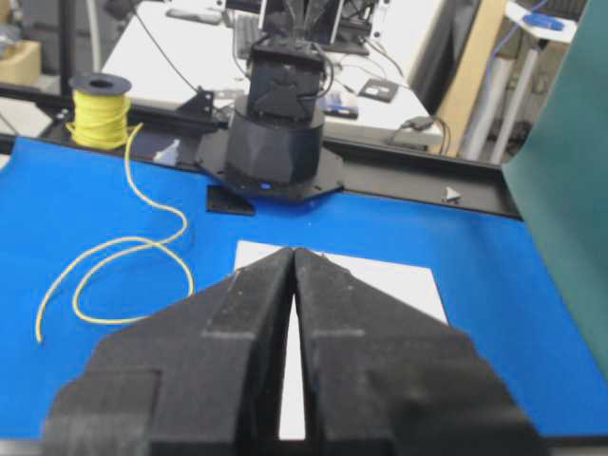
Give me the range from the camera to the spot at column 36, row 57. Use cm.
It's roughly 305.1 cm from the lens.
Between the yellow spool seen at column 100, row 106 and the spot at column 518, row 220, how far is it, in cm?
About 59.8 cm.
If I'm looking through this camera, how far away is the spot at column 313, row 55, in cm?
Somewhere near 69.6 cm.
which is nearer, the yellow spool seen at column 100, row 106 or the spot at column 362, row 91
It's the yellow spool seen at column 100, row 106.
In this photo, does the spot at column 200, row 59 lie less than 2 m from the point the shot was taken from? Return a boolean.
True
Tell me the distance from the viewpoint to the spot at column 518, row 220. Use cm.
Its depth is about 88.1 cm.
